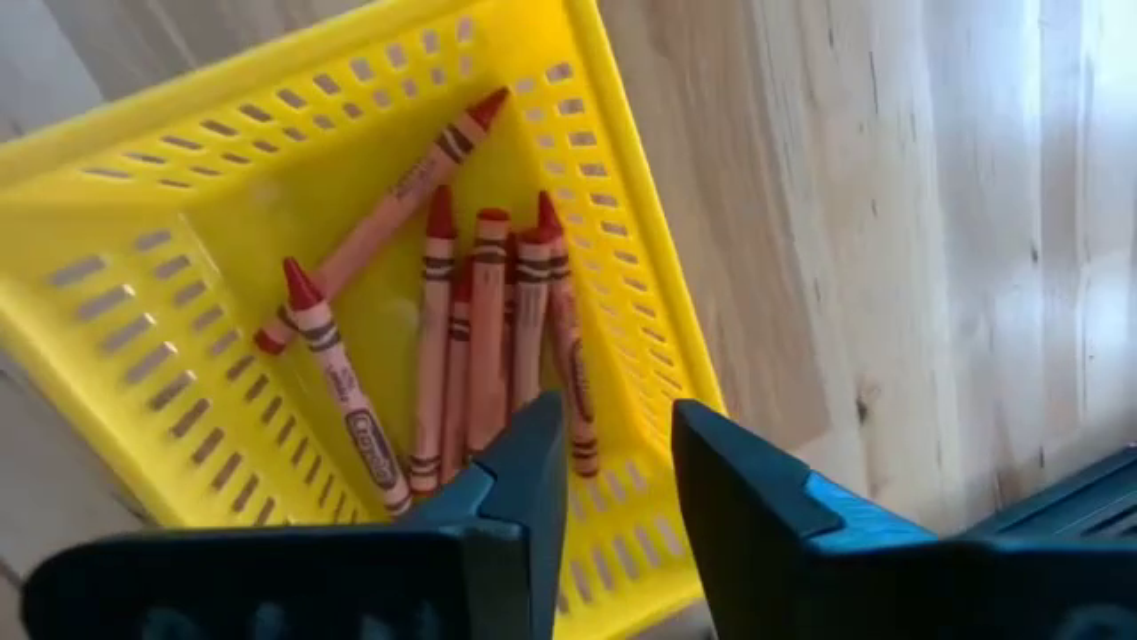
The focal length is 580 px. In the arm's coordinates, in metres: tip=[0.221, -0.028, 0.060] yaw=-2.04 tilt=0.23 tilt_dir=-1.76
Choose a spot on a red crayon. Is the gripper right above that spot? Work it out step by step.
Red crayon: at (562, 299)
Where the gripper would land: (567, 321)
Offset right in the image ≈ -0.002 m
Offset up in the image ≈ 0.007 m
Image right, in the arm's axes = (cos(yaw), sin(yaw)) = (cos(-2.04), sin(-2.04)) = (-0.452, -0.892)
Image up, in the arm's axes = (-sin(yaw), cos(yaw)) = (0.892, -0.452)
Move = offset right × image right + offset up × image up = -0.002 × (-0.452, -0.892) + 0.007 × (0.892, -0.452) = (0.007, -0.001) m
Goal = tip + move = (0.221, -0.028) + (0.007, -0.001) = (0.228, -0.029) m
Length of the move = √(0.007² + (-0.001)²) = 0.007 m
Lined up (within 0.02 m)? 0.007 < 0.02, so yes
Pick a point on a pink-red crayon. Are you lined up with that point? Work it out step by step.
Pink-red crayon: at (468, 130)
Where the gripper would land: (567, 321)
Offset right in the image ≈ -0.027 m
Offset up in the image ≈ 0.053 m
Image right, in the arm's axes = (cos(yaw), sin(yaw)) = (cos(-2.04), sin(-2.04)) = (-0.452, -0.892)
Image up, in the arm's axes = (-sin(yaw), cos(yaw)) = (0.892, -0.452)
Move = offset right × image right + offset up × image up = -0.027 × (-0.452, -0.892) + 0.053 × (0.892, -0.452) = (0.059, 0.000) m
Goal = tip + move = (0.221, -0.028) + (0.059, 0.000) = (0.280, -0.028) m
Length of the move = √(0.059² + 0.000²) = 0.059 m
Lined up (within 0.02 m)? 0.059 ≥ 0.02, so no
